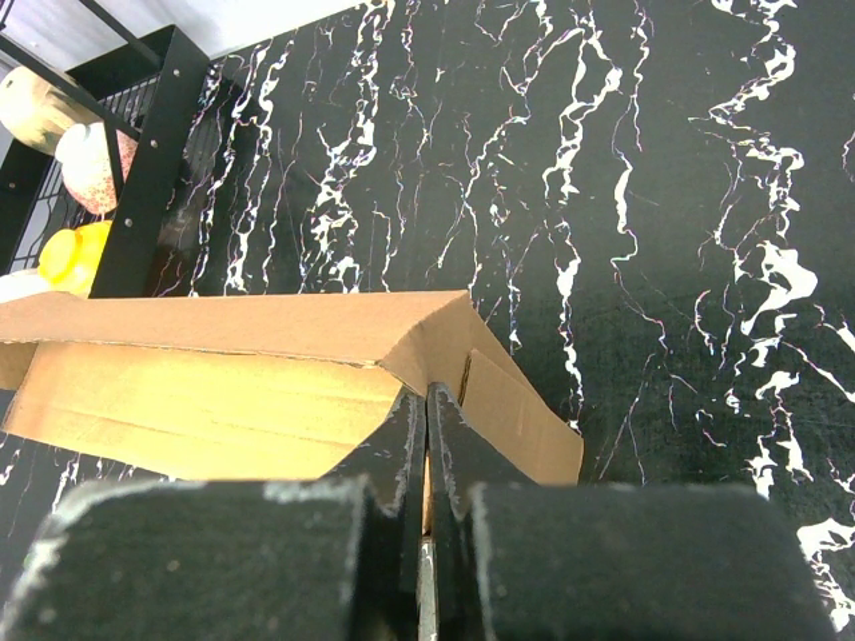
### would 2 inches of forward travel leave the gripper short of the box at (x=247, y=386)
nope

### By how much, and which way, is the box off to the side of the gripper? (Unit: inches)
left: 2.8

